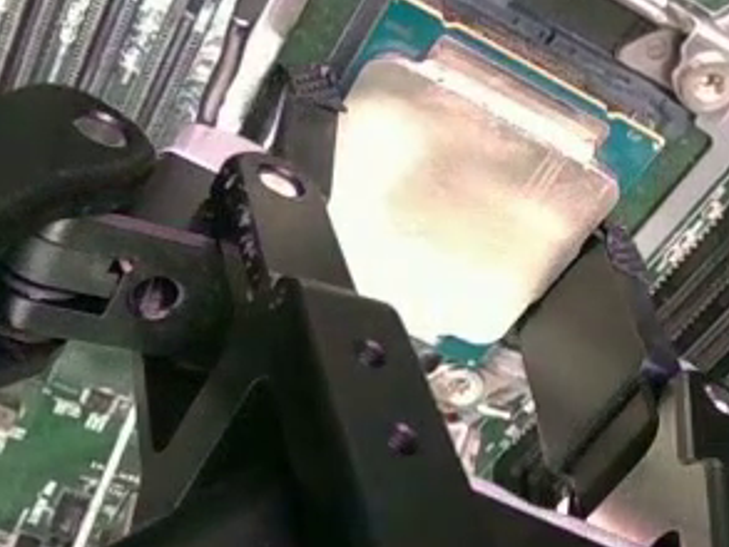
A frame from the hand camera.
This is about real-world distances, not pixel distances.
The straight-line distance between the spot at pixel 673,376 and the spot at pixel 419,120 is 4.9 cm.
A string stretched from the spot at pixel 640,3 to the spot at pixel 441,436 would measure 7.9 cm.
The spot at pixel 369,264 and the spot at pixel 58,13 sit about 5.9 cm from each other.
